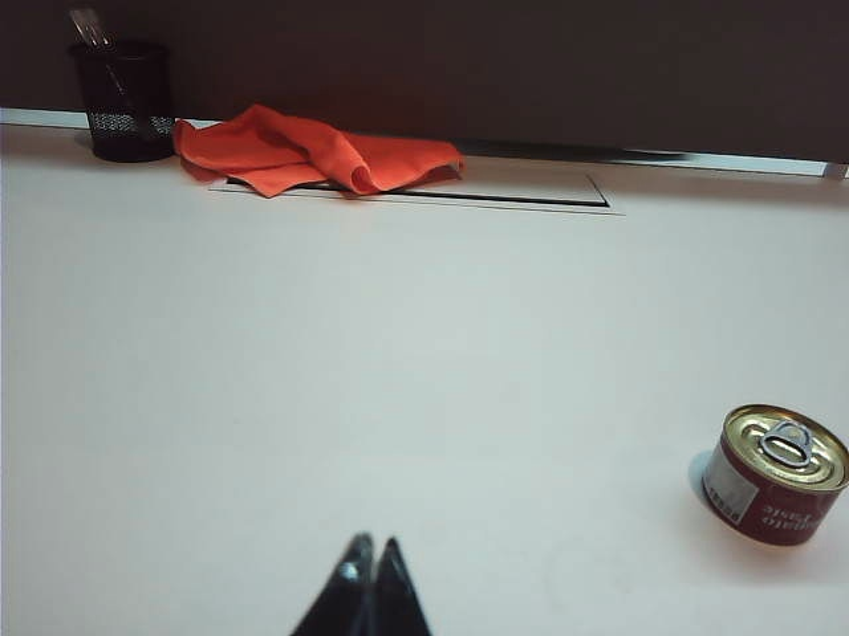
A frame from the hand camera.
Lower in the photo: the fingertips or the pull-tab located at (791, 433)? The fingertips.
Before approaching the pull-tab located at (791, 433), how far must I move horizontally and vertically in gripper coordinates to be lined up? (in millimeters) Right by 173 millimeters, then down by 104 millimeters.
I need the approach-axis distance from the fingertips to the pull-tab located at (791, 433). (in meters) 0.158 meters.
